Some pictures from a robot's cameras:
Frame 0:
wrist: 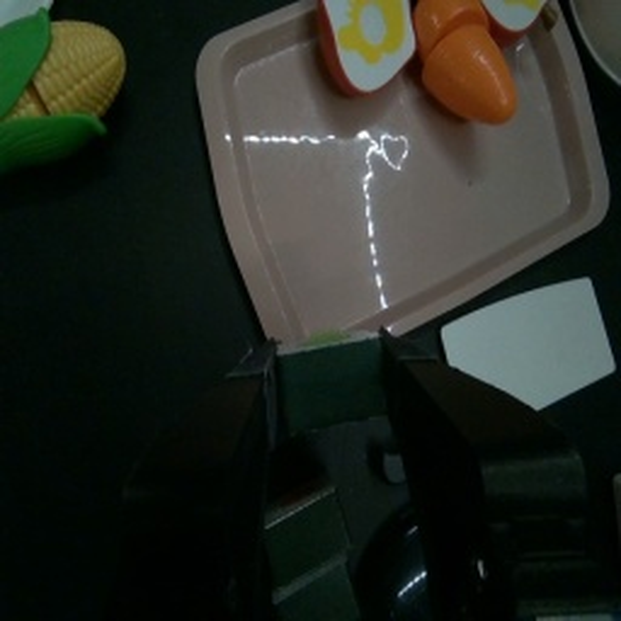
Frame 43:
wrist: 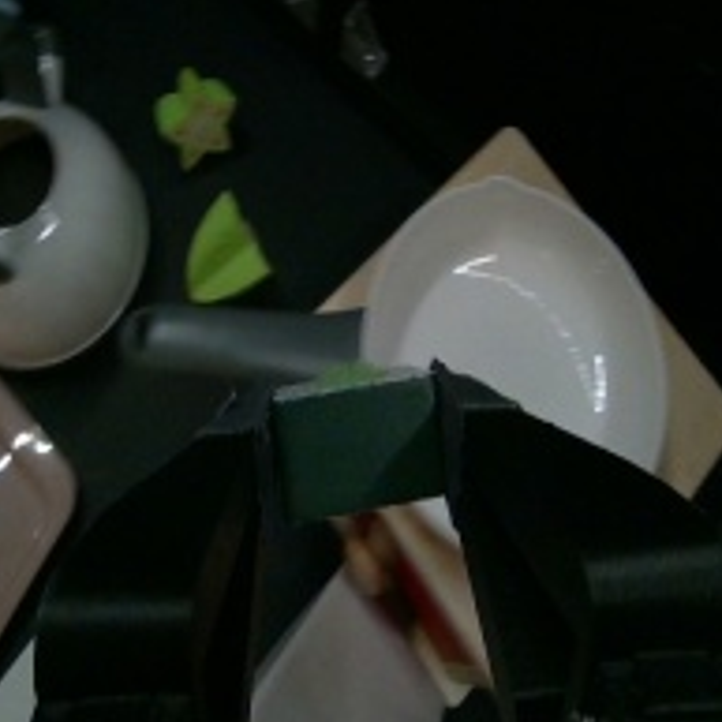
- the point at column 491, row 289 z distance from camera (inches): 9
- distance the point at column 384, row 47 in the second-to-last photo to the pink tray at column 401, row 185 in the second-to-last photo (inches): 2
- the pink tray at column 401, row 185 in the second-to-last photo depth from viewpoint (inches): 9
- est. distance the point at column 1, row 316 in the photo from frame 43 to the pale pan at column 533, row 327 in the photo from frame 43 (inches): 10
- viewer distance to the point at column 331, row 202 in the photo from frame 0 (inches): 8
